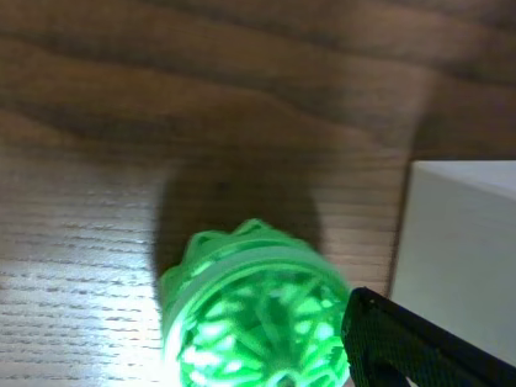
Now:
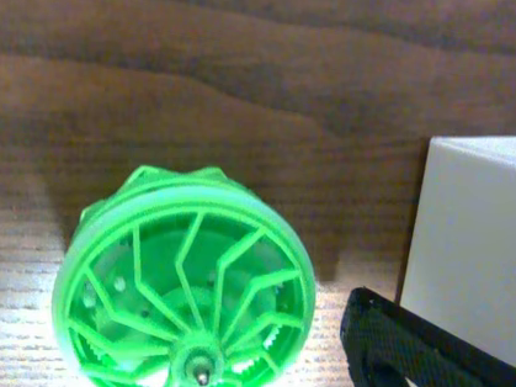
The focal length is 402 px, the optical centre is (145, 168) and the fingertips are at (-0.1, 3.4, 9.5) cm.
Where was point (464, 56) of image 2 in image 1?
[485, 87]
